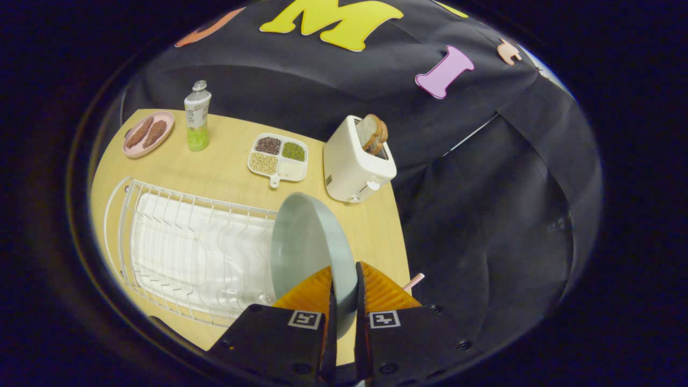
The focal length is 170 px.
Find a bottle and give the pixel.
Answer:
(197, 115)

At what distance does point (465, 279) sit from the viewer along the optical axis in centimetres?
56.6

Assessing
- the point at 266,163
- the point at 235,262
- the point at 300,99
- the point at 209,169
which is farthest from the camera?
the point at 300,99

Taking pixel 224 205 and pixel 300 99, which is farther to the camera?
pixel 300 99

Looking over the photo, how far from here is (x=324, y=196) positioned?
51.1 centimetres

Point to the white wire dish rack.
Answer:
(177,247)

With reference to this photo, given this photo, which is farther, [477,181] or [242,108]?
[477,181]

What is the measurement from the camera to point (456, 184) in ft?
2.527

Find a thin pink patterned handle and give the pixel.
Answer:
(414, 281)

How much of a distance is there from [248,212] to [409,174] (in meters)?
0.944

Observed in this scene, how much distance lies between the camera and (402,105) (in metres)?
0.577

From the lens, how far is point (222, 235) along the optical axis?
0.919 feet

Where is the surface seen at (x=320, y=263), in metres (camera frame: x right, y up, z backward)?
(-0.034, -0.089, -0.192)

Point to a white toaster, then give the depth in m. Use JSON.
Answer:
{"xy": [355, 161], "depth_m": 0.393}

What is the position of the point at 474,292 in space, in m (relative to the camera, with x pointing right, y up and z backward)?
(0.567, -0.487, -0.494)

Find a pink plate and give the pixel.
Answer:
[148,134]

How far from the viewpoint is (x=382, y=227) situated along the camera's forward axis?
1.895 feet

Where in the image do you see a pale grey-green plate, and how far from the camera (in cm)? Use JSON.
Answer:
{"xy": [306, 247], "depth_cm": 21.9}

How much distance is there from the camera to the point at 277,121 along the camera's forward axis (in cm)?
58.4

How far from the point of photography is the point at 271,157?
1.487 feet

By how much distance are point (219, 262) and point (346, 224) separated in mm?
360

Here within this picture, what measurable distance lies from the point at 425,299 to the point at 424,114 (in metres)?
1.044

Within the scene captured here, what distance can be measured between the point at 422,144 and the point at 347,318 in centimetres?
89.7
